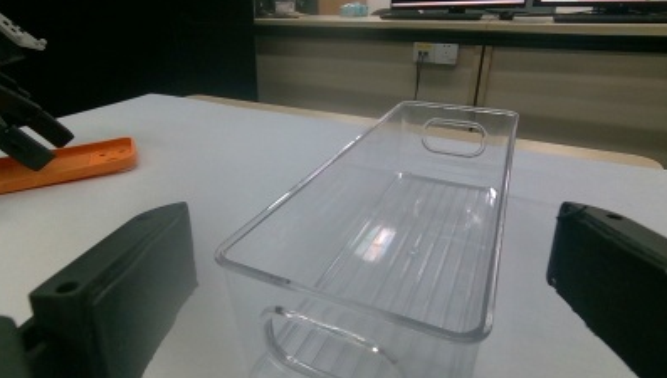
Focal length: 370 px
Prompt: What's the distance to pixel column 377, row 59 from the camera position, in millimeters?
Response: 1536 millimeters

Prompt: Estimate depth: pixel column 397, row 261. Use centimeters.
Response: 24.6 centimeters

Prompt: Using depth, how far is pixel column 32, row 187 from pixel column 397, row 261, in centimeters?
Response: 35.4 centimeters

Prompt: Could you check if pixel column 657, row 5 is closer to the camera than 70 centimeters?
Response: No

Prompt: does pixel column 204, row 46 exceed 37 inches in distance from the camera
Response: Yes

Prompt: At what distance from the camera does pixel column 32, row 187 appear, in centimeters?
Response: 35.3 centimeters

